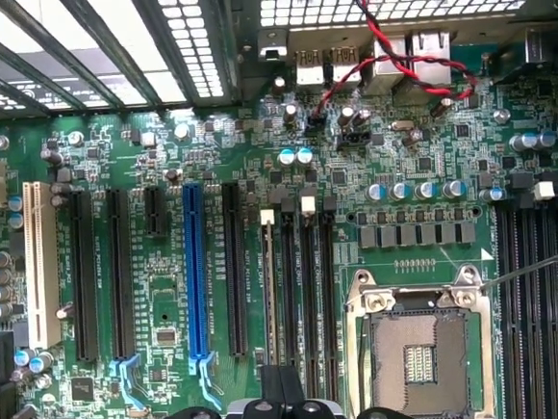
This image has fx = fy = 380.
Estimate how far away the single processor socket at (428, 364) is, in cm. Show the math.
Physical size ≈ 4.9 cm
Opposite edges: (373, 367), (466, 363)
Size in the image = √((466 - 373)² + (367 - 363)²) = 93 px
Depth = focal length × physical size / size in the image = 380 × 4.9 / 93 = 20.0 cm
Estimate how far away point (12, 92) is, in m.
0.176
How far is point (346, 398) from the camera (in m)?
0.201
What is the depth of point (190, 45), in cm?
14.0
